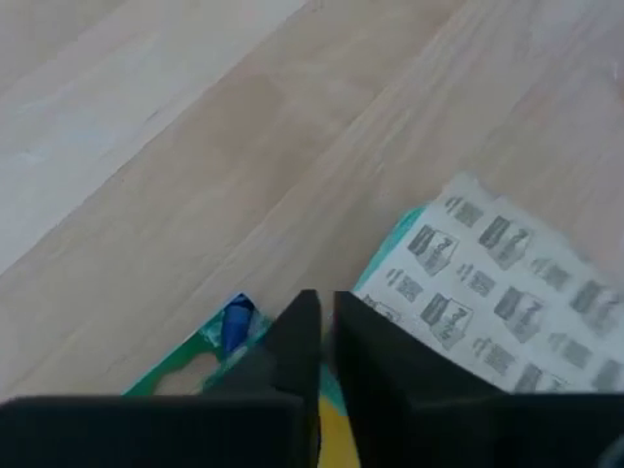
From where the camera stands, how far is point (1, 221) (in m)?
0.126

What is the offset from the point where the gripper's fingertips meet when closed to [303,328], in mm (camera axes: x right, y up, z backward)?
(-6, 1, 27)

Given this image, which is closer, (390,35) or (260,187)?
(260,187)

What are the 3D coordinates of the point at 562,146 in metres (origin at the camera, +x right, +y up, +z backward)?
(0.107, 0.038, -0.185)

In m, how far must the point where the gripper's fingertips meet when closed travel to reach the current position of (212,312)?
0.045

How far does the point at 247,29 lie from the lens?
163 mm

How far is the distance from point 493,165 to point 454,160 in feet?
0.057

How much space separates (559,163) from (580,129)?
2.2 centimetres

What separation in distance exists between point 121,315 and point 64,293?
0.062 ft

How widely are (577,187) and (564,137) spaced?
2.3 cm

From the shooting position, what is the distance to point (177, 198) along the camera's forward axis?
0.464 feet

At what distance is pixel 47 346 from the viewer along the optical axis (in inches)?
4.78

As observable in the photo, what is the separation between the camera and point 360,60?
172mm

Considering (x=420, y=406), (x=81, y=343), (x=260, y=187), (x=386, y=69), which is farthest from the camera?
(x=386, y=69)

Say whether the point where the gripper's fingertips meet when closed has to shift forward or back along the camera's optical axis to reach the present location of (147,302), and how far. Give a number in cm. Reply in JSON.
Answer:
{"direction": "forward", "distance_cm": 2.2}

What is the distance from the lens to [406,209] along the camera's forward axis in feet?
0.527

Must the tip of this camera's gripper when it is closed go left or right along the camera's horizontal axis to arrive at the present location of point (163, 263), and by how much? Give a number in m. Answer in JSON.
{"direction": "left", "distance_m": 0.053}

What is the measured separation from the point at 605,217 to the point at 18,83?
0.759ft

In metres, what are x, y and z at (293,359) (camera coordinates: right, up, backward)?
(-0.003, -0.021, -0.069)

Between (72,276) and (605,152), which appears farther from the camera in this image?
(605,152)

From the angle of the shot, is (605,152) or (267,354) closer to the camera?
(267,354)

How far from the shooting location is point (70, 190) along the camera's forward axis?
13.4 centimetres

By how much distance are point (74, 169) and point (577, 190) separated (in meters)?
0.196

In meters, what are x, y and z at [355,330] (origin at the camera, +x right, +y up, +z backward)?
(0.008, -0.019, -0.083)

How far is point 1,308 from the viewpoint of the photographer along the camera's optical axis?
0.121 metres

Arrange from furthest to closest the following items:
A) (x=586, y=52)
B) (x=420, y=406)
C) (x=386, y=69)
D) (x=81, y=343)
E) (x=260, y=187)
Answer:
1. (x=586, y=52)
2. (x=386, y=69)
3. (x=260, y=187)
4. (x=81, y=343)
5. (x=420, y=406)

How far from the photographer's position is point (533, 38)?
19.7cm
